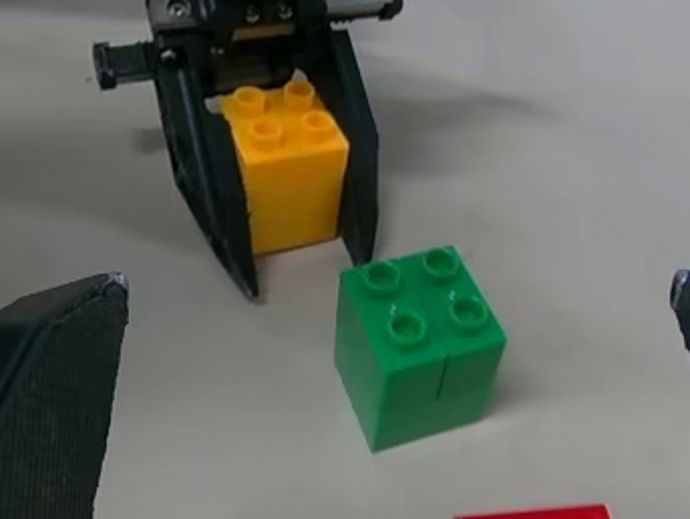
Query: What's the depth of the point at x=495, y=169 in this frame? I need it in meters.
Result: Close to 0.268 meters.
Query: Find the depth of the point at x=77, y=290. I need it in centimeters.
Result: It's about 9.0 centimeters away.
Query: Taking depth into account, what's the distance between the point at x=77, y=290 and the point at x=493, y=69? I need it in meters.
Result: I get 0.246 meters.
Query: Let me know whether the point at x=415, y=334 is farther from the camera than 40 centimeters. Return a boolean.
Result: False
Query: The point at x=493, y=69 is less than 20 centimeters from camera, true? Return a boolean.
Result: False
